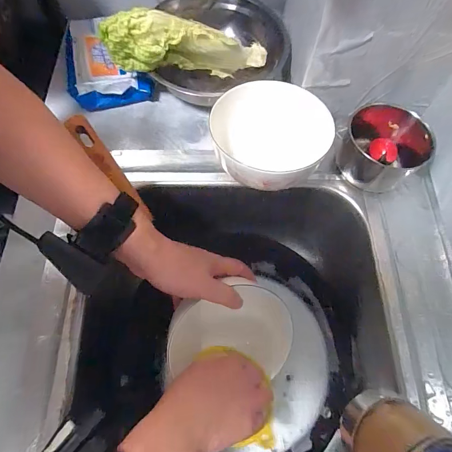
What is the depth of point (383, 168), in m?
0.403
